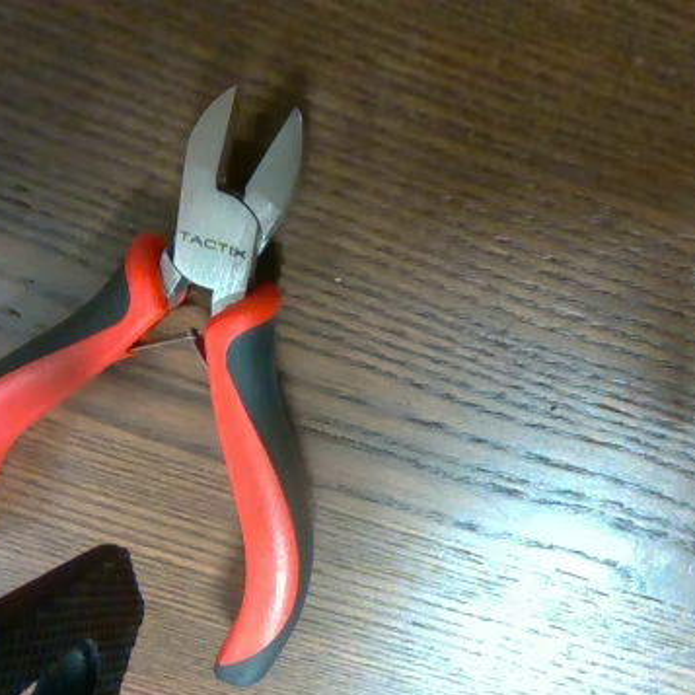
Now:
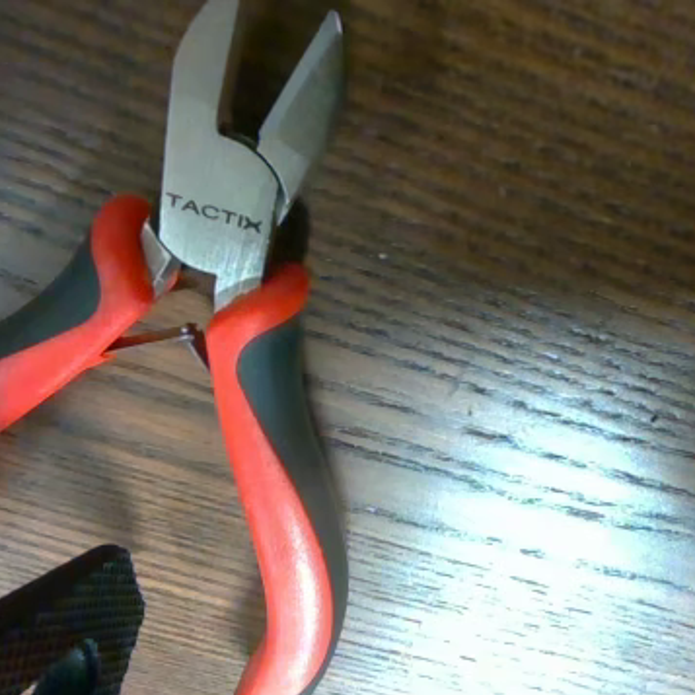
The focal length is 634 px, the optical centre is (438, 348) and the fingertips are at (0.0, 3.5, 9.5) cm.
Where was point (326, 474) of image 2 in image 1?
[296, 456]
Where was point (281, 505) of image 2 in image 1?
[259, 484]
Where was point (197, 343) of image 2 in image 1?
[198, 343]
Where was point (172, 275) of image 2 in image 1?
[182, 292]
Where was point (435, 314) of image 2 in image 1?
[378, 324]
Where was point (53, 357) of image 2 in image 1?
[86, 355]
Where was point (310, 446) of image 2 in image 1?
[284, 432]
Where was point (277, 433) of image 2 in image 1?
[258, 419]
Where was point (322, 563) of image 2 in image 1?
[292, 537]
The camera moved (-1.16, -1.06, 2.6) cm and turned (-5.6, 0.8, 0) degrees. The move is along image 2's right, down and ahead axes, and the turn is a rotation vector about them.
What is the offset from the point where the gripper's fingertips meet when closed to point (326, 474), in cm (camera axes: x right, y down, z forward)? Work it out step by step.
Same point in image 1: (296, 456)
Lens distortion: small
Without the rotation = (296, 456) rotated by (5.6, -0.8, 0) degrees = (288, 393)
Disparity in y = 393 - 474 = -81 px
Pixels from centre = 393 - 348 = 45 px
Depth = (focal length · move down - pixels from centre · move ahead) / disparity = (634 · (-1.06) - 45 · 2.6) / (-81) = (-672.04 - 117) / (-81) = -789.04 / (-81) = 9.7 cm
Right of the camera = (x - centre x) · depth / focal length = (326 - 438) · 9.7 / 634 = -1.7 cm
Down from the camera = (y - centre y) · depth / focal length = (474 - 348) · 9.7 / 634 = 1.9 cm
From the fingertips = (right, down, depth) - fingertips = (-1.7, 1.9, 9.7) - (0.0, 3.5, 9.5) = (-1.7, -1.6, 0.2) cm
If I closed now, would that point be between the fingertips? maybe
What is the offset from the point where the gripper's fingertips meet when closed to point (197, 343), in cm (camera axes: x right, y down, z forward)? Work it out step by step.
Same point in image 1: (198, 343)
Lens distortion: small
Without the rotation = (198, 343) rotated by (5.6, -0.8, 0) degrees = (186, 281)
Disparity in y = 281 - 343 = -62 px
Pixels from centre = 281 - 348 = -67 px
Depth = (focal length · move down - pixels from centre · move ahead) / disparity = (634 · (-1.06) - (-67) · 2.6) / (-62) = (-672.04 - (-174.2)) / (-62) = -497.84 / (-62) = 8.0 cm
Right of the camera = (x - centre x) · depth / focal length = (197 - 438) · 8.0 / 634 = -3.0 cm
Down from the camera = (y - centre y) · depth / focal length = (343 - 348) · 8.0 / 634 = -0.1 cm
From the fingertips = (right, down, depth) - fingertips = (-3.0, -0.1, 8.0) - (0.0, 3.5, 9.5) = (-3.0, -3.6, -1.5) cm
If I closed now, would that point be between the fingertips? no
